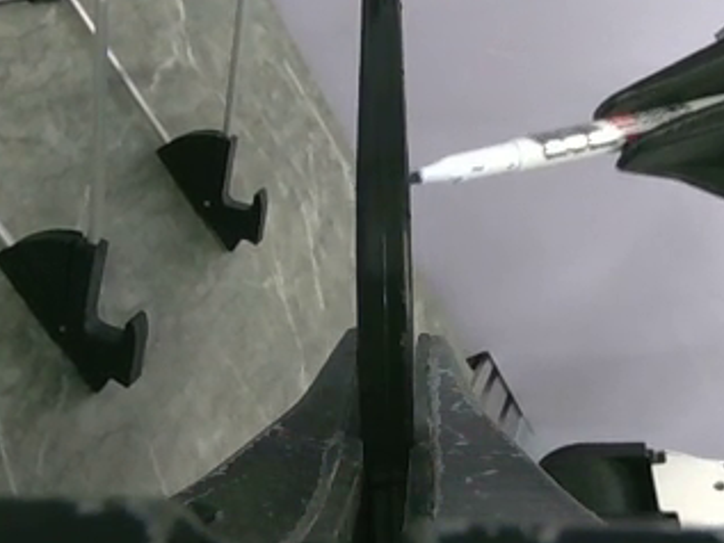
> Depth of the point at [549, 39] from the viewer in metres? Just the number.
0.728
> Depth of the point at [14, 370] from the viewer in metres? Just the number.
0.361
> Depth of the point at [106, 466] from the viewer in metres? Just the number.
0.380
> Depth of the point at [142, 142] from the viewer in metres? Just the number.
0.499
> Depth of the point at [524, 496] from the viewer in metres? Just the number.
0.081
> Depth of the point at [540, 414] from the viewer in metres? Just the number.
0.833
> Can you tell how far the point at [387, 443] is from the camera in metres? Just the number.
0.097
